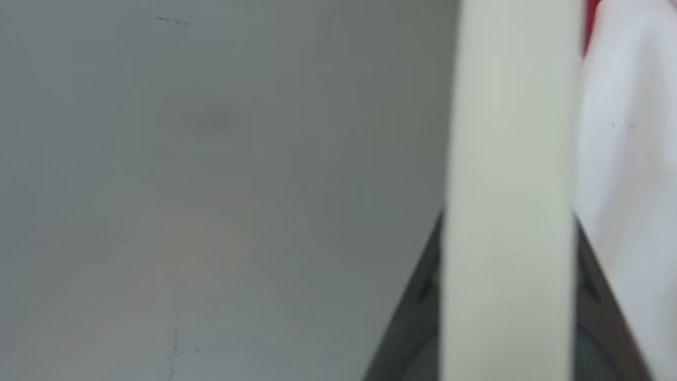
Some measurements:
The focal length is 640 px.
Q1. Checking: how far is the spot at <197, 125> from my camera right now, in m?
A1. 0.221 m.

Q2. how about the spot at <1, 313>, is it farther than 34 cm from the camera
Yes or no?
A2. No.

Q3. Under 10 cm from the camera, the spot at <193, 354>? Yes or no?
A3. No.

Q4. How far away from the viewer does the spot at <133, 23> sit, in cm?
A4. 21.7 cm.

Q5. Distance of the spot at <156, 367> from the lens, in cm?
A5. 22.9 cm.

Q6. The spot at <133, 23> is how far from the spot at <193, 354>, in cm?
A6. 11.0 cm.

